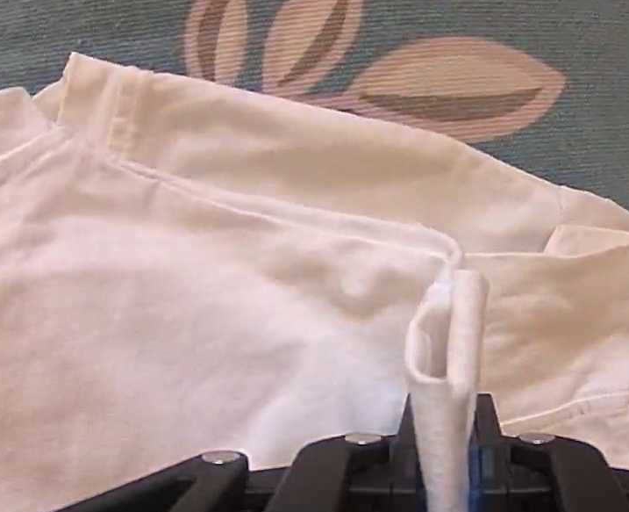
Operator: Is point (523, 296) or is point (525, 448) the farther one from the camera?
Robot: Probably point (523, 296).
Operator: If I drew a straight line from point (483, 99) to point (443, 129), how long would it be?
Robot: Best guess: 16 mm.
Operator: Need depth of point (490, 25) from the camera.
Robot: It's roughly 182 mm from the lens.
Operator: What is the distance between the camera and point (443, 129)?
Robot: The camera is 181 mm from point (443, 129).
